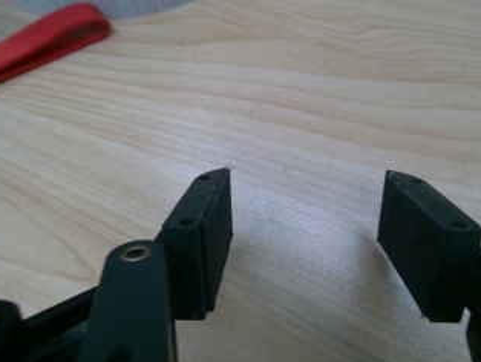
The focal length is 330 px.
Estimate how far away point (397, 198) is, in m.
0.09
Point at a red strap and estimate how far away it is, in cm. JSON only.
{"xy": [74, 26], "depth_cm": 15.7}
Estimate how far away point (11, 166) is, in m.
0.13
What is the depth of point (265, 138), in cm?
13.5
